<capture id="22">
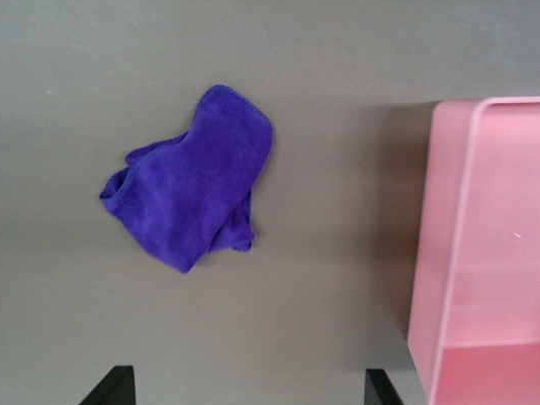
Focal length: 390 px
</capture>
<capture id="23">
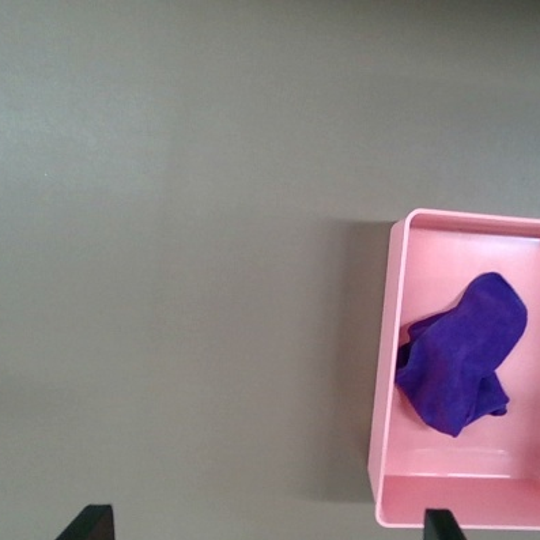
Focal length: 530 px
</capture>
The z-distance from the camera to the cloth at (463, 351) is 574mm.
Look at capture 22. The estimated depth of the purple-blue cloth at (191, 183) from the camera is 374mm.
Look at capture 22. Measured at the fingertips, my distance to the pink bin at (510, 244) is 396mm.
